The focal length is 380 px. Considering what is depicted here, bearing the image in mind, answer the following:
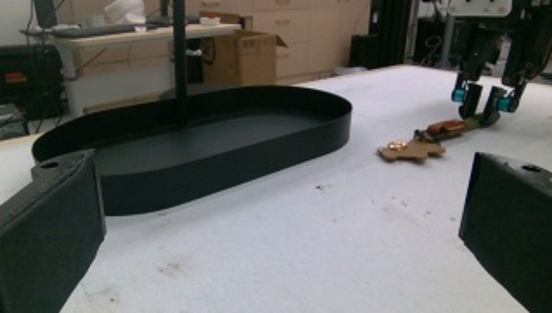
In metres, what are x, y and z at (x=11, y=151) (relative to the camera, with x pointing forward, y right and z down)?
(0.341, -0.256, -0.005)

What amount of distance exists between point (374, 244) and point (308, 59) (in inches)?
129.37

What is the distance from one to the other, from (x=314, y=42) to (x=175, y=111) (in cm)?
312.5

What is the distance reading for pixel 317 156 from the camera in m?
0.336

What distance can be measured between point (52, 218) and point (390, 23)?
5.434 ft

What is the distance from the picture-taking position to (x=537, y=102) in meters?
0.504

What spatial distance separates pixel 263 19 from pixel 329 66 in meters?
0.881

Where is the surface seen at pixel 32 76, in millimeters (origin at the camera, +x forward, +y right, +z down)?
(2339, -1619, -528)

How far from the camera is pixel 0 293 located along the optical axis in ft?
0.169

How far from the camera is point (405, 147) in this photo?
34.9cm

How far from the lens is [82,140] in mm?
339

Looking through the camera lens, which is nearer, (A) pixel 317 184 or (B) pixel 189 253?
(B) pixel 189 253

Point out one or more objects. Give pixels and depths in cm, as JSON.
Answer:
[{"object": "flat tan charm", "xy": [405, 147], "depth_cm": 34.9}]

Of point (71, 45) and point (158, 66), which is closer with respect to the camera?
point (71, 45)

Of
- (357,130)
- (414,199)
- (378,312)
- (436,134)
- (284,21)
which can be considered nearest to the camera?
(378,312)

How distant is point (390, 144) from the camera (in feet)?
1.163

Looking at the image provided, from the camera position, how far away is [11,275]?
0.054 meters

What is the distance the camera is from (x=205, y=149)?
13.70 inches
